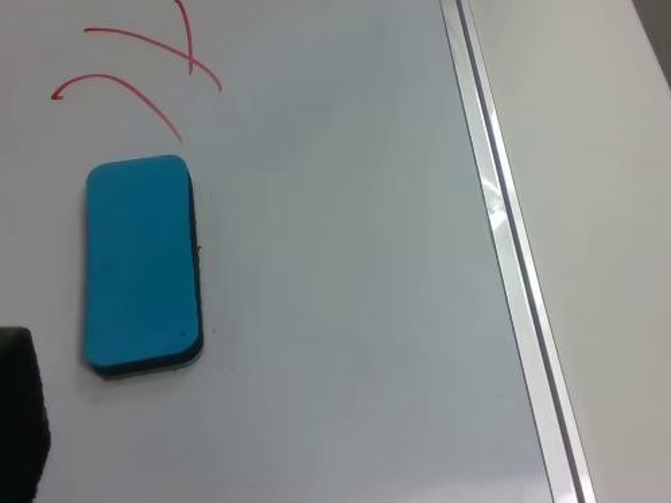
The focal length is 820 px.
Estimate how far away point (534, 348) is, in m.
0.400
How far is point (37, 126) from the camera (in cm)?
48.0
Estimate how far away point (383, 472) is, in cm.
35.9
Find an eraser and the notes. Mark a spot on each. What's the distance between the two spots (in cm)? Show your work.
Eraser: pixel (138, 263), depth: about 39.8 cm
Notes: pixel (190, 53), depth: about 52.1 cm
Difference across the image: about 12.3 cm
Depth difference = 52.1 - 39.8 = 12.3 cm
Distance = sqrt(difference across the image^2 + depth difference^2) = sqrt(12.3^2 + 12.3^2) = 17.4 cm
